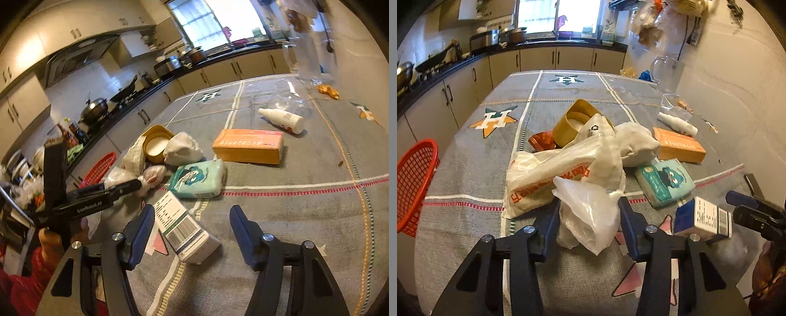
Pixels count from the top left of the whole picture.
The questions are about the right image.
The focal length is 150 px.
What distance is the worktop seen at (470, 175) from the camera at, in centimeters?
14.4 centimeters
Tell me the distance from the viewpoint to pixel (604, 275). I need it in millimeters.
102 millimeters
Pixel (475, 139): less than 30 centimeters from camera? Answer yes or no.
yes
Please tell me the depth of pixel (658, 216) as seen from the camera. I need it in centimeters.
14.8 centimeters
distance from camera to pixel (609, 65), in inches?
51.4 inches
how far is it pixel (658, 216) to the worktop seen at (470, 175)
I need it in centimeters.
23.4 centimeters
